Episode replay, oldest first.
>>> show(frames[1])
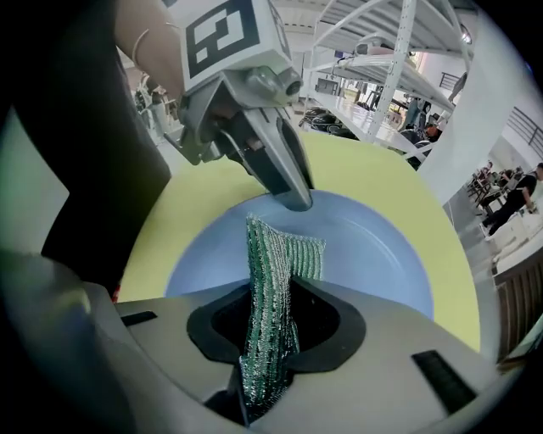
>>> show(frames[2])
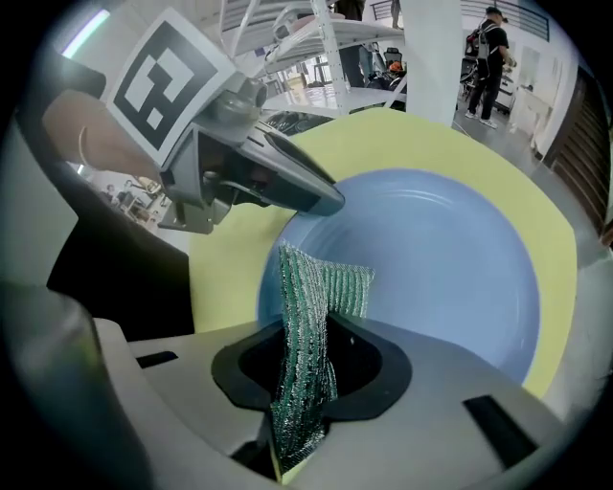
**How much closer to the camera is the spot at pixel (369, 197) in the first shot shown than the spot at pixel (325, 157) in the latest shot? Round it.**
5 centimetres

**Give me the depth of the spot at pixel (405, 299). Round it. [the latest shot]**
13 centimetres

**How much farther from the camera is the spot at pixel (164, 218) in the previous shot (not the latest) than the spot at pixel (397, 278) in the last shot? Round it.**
3 centimetres

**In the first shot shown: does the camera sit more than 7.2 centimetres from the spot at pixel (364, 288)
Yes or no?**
yes

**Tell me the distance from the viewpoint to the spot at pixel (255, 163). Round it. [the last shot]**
9 centimetres

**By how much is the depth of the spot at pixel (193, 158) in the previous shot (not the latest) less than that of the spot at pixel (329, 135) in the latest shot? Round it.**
17 centimetres

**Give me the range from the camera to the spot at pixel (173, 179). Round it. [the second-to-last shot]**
21 centimetres

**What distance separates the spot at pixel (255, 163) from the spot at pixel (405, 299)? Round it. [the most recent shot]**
18 centimetres

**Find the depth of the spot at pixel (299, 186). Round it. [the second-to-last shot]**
12 centimetres

